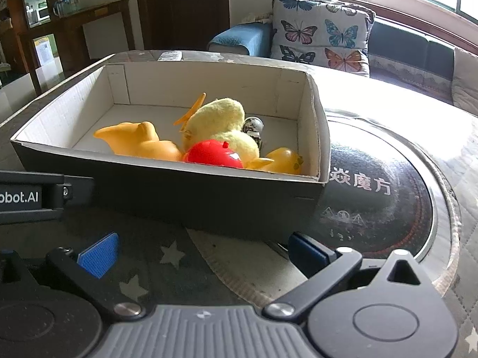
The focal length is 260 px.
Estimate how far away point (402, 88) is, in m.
0.416
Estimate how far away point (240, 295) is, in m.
0.165
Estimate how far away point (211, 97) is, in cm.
33.0
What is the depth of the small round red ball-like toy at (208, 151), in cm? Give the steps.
Physical span ≈ 3.8 cm
Edge pixels: (188, 149), (238, 155)
Span in pixels = √((238 − 188)² + (155 − 149)²) = 50 px
Distance = focal length × physical span ÷ span in pixels = 260 × 3.8 ÷ 50 = 19.8 cm
